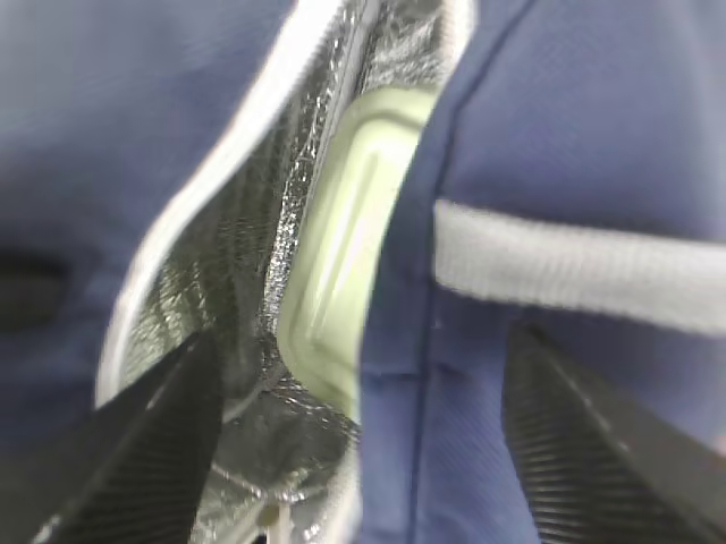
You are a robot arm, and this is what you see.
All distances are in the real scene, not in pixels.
Based on this photo, what's the distance between the spot at (639, 434) and the spot at (705, 470)? Answer: 1.0 cm
Estimate the distance between the camera and the spot at (161, 389). Answer: 9.1 cm
is the camera less than 5 cm away from the spot at (639, 434)
(yes/no) Answer: No
Can you tell if the spot at (705, 470) is more than 3.1 cm away from the camera? (yes/no) Answer: Yes
The spot at (125, 459) or the spot at (551, 376), which one's closer? Answer: The spot at (125, 459)
How far do you reckon the spot at (551, 376) is from the spot at (161, 389)? Answer: 6.5 cm
